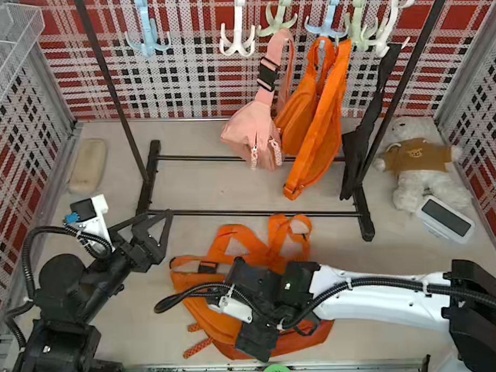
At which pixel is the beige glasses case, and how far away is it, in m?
(89, 162), 1.089 m
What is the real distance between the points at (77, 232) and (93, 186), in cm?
49.4
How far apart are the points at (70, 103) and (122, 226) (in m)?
0.683
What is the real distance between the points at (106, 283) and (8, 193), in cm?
53.3
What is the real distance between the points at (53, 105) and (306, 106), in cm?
76.7
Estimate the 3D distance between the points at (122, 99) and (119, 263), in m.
0.726
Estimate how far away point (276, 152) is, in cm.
88.5
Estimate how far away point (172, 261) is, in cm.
90.5
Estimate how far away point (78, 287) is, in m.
0.515
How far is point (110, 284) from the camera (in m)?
0.596
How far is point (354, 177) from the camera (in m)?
0.855
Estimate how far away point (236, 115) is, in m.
0.867
